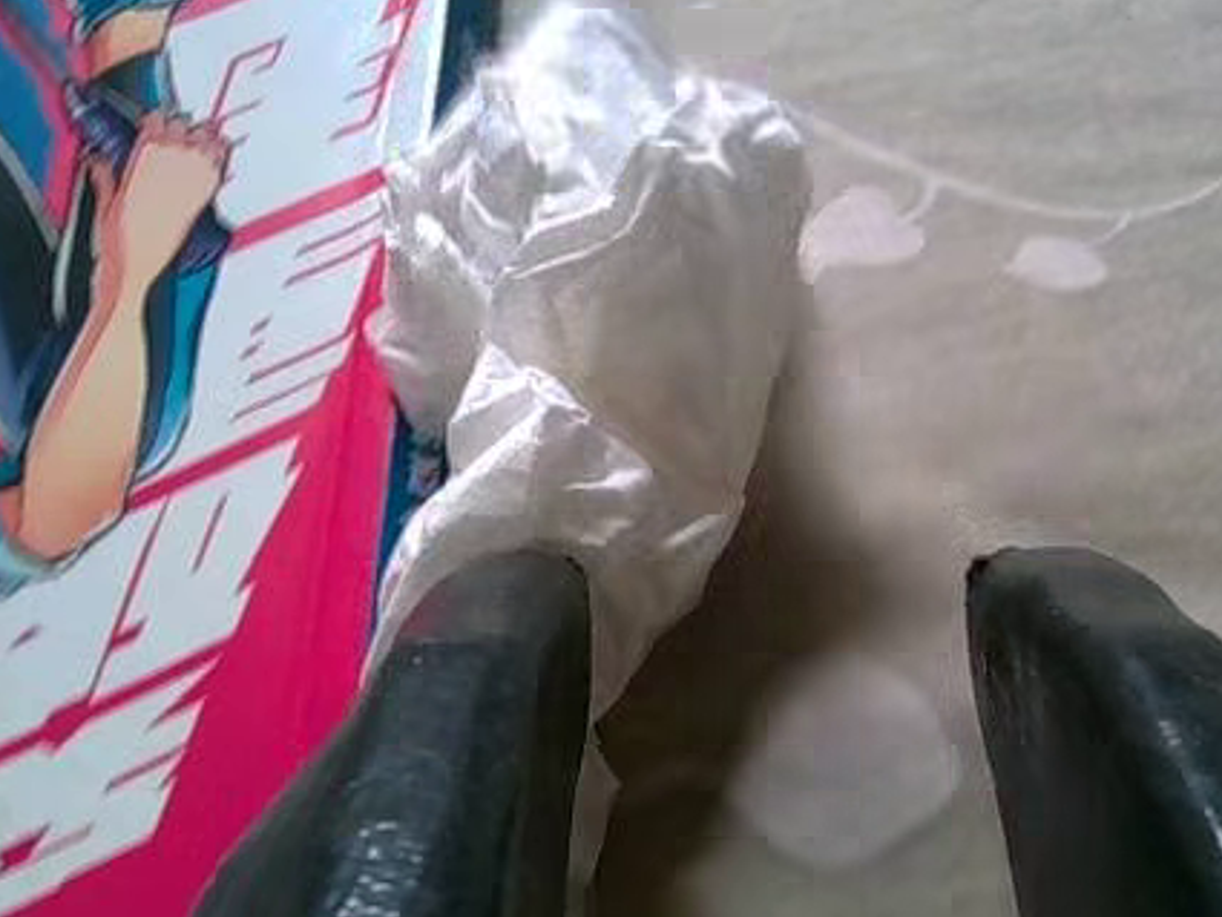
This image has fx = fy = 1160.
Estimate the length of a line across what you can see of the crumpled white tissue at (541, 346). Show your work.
Real size ~ 4.5 cm
Edge pixels: (381, 307), (769, 403)
Size in pixels = sqrt((769 - 381)**2 + (403 - 307)**2) = 400 px
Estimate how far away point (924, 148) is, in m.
0.143
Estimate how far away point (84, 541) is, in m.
0.125
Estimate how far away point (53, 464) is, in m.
0.130
